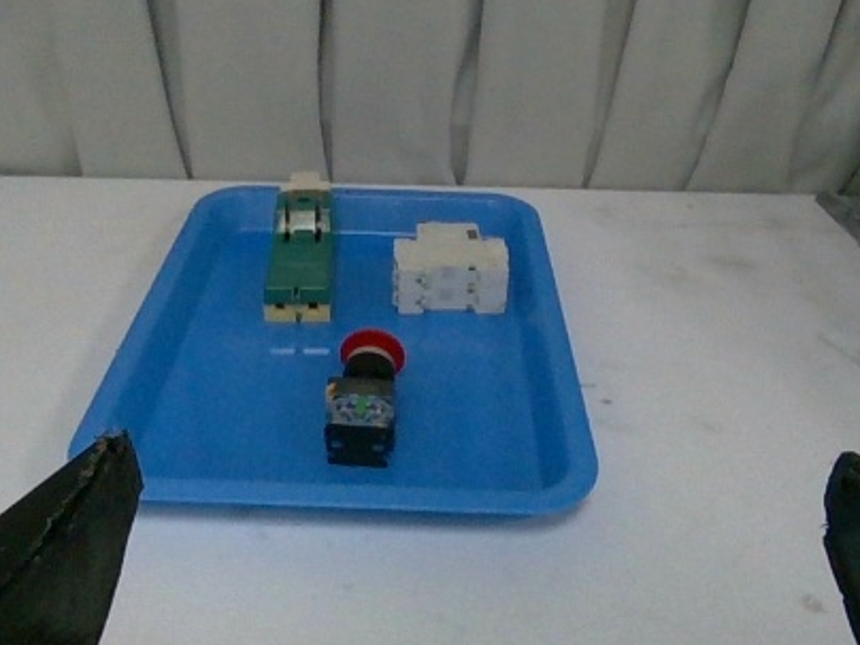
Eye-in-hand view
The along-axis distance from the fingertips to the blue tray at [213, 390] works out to 33 cm.
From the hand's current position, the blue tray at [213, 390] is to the left.
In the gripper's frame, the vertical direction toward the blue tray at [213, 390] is down.
